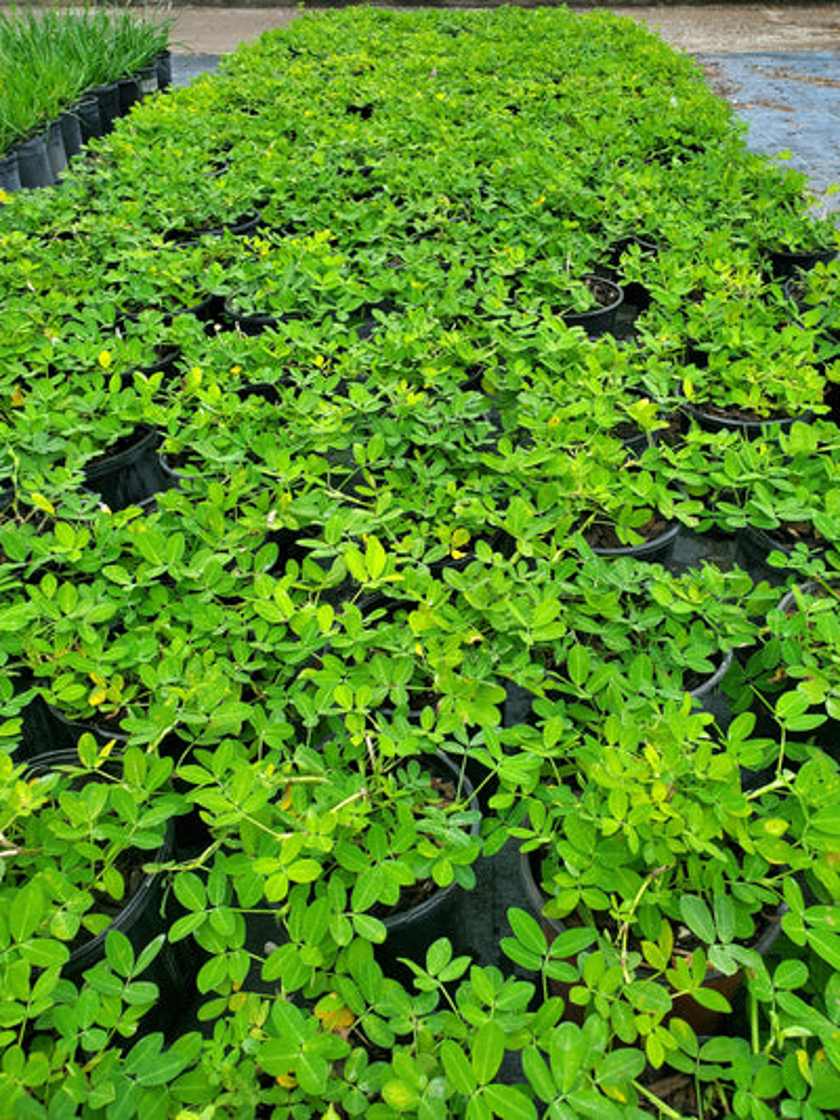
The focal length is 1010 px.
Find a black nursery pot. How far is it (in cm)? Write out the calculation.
Position in the image: (135, 923)
Endpoints: (66, 751), (173, 1018)
Size in the image = √((173 - 66)² + (1018 - 751)²) = 288 px
Real size ≈ 18.0 cm
Depth = focal length × real size / size in the image = 1010 × 18.0 / 288 = 63.1 cm
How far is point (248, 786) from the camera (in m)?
0.59
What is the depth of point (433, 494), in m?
0.86
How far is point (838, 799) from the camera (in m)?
0.58
